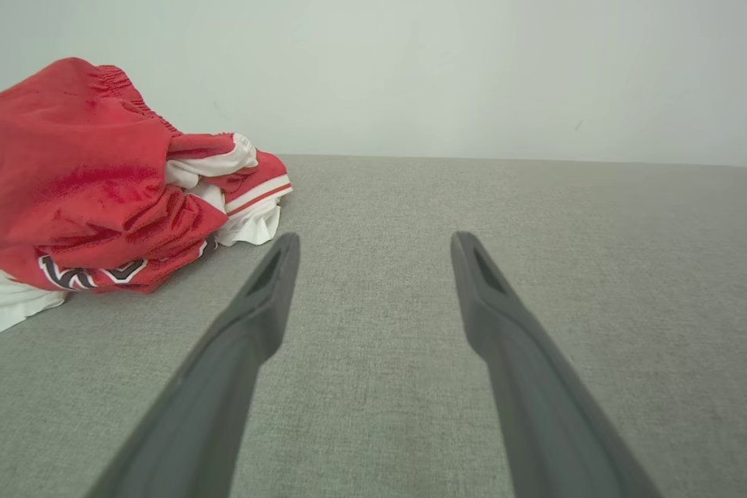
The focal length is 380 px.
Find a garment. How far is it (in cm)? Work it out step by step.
Pixel: (97, 186)
Endpoints: (41, 71), (105, 290)
Size in the image = sqrt((105 - 41)^2 + (290 - 71)^2) = 228 px
True size: about 14.9 cm
Depth = focal length * true size / size in the image = 380 * 14.9 / 228 = 24.8 cm
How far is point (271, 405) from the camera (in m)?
0.20
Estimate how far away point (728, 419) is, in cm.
18.1
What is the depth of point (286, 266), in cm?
9.4
